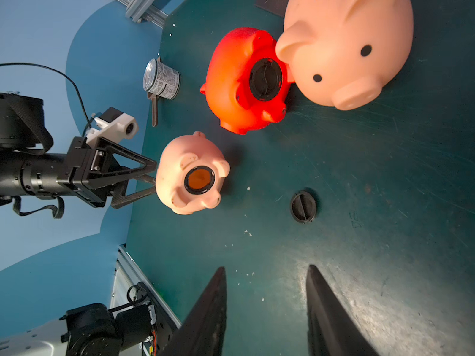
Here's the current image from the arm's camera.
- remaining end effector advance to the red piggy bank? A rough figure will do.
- About 180 mm
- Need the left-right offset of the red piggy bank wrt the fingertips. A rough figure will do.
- Left: 21 mm
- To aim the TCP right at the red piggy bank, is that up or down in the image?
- Up
